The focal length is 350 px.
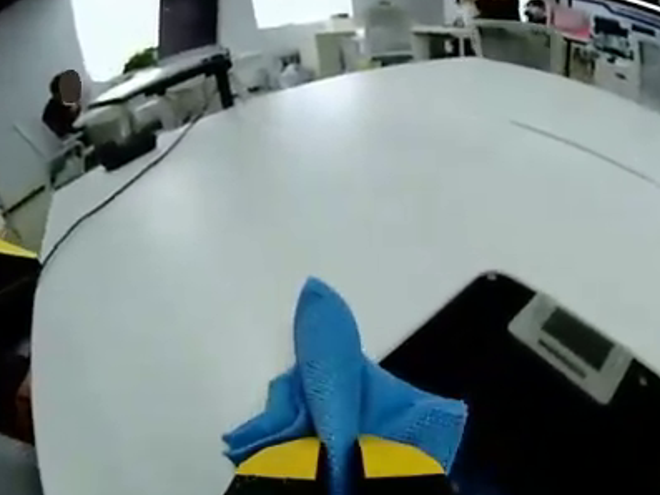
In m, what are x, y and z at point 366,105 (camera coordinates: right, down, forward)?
(0.056, -0.218, 0.504)

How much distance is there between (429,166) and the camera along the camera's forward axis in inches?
12.16

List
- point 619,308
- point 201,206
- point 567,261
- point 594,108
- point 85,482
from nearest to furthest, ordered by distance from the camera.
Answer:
point 85,482
point 619,308
point 567,261
point 201,206
point 594,108

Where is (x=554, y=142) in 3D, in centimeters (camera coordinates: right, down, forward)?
(27.4, -13.6, 35.5)

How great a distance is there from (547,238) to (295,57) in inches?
206.69

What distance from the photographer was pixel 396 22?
311.2cm

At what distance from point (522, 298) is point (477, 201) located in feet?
0.35

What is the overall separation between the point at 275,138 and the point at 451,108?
255 millimetres

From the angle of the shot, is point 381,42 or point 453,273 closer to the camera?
point 453,273

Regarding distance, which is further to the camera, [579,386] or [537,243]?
[537,243]

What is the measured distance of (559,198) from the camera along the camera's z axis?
9.87 inches

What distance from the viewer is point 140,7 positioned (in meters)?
3.13

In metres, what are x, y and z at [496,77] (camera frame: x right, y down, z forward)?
(0.392, -0.413, 0.699)

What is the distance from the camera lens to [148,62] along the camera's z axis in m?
2.08

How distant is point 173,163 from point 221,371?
0.35 m

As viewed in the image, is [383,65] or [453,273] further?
[383,65]

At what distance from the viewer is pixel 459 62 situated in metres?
0.89

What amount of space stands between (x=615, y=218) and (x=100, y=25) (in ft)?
16.09

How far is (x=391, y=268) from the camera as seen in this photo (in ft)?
0.68

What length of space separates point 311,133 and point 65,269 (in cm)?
31.5

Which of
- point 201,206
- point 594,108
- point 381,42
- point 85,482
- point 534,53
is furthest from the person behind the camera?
point 381,42

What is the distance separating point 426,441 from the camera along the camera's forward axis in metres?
0.10

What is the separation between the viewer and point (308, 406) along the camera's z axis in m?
0.11
